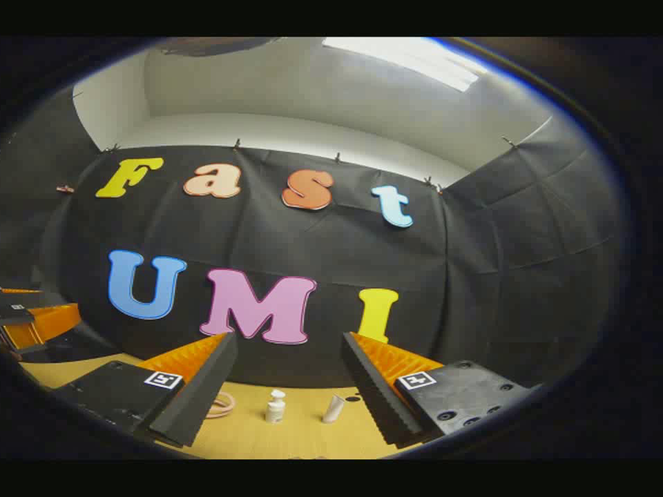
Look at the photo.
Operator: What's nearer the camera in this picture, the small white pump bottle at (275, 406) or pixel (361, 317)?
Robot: small white pump bottle at (275, 406)
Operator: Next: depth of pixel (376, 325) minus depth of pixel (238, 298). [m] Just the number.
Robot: 0.128
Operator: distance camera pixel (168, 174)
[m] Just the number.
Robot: 0.656
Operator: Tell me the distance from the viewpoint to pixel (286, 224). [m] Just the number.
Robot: 0.765
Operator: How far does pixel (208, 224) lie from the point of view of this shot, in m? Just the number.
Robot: 0.672
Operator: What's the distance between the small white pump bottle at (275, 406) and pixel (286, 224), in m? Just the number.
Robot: 0.687
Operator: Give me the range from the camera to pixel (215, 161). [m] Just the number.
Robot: 0.766
